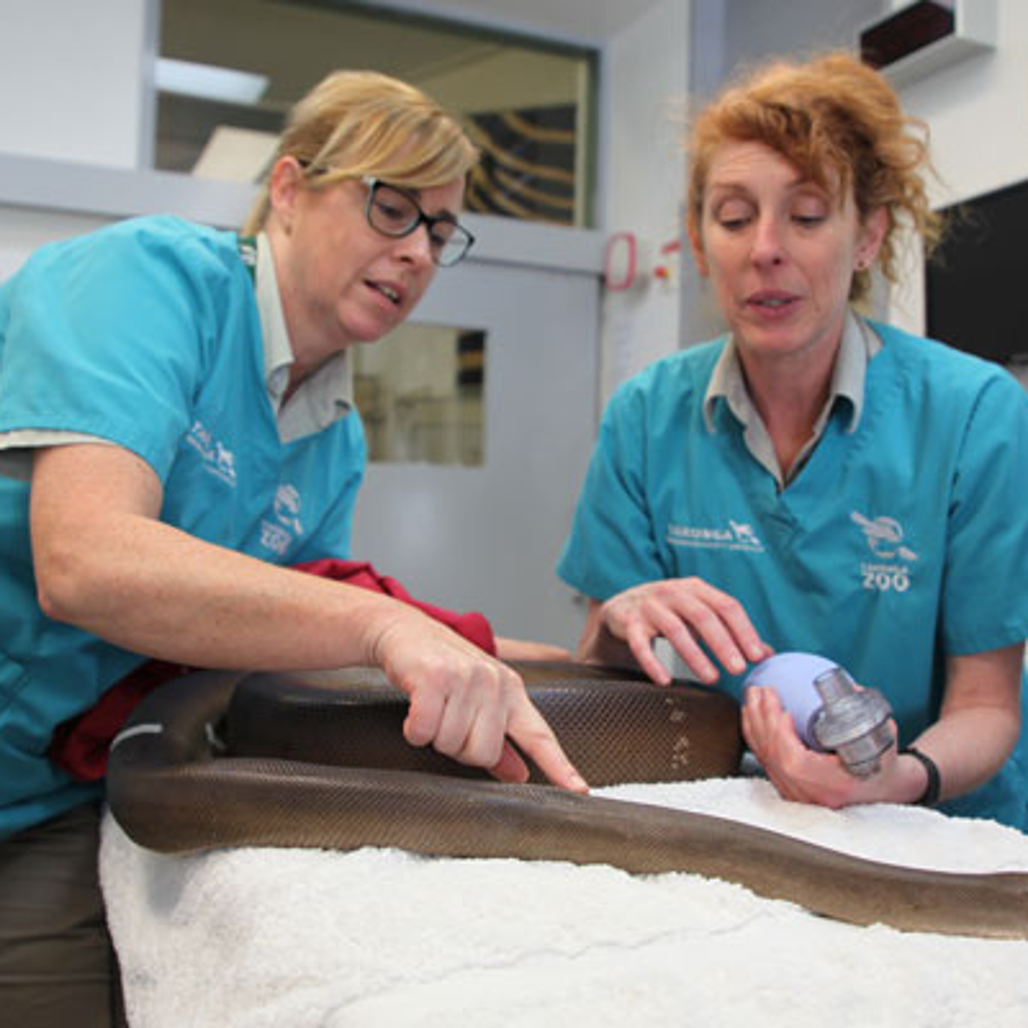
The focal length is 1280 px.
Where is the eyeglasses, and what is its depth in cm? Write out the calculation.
Location: (412, 217)
Opposite edges: (363, 183), (466, 253)
Size in the image = √((466 − 363)² + (253 − 183)²) = 125 px
Real size ≈ 10.5 cm
Distance from the camera = focal length × real size / size in the image = 1280 × 10.5 / 125 = 107.5 cm
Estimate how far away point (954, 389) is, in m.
1.083
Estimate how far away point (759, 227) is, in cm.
108.8
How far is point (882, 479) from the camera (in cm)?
107.3
